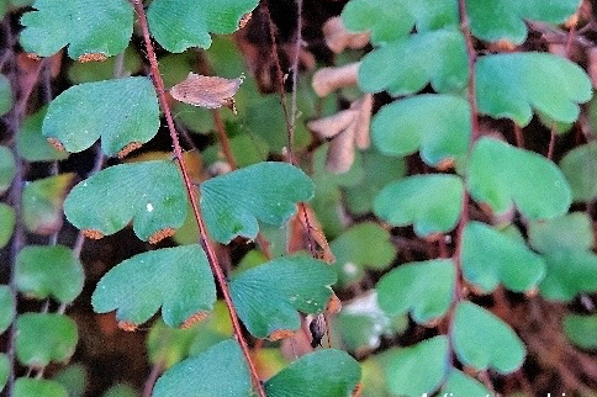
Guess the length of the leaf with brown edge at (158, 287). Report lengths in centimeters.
approximately 1.3 cm
